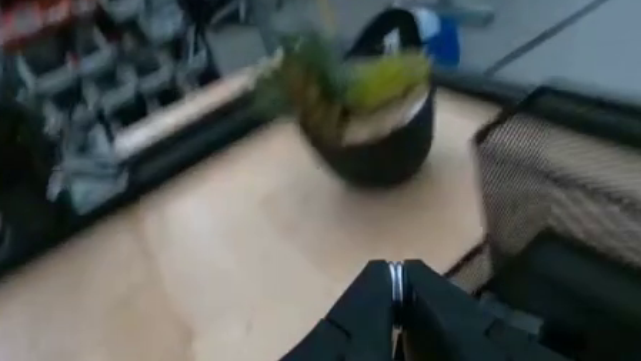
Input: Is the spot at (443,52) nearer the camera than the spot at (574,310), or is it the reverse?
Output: spot at (574,310)
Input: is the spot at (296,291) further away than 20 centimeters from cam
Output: Yes
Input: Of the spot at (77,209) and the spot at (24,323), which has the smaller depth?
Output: spot at (24,323)
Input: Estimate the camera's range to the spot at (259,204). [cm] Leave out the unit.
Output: 38
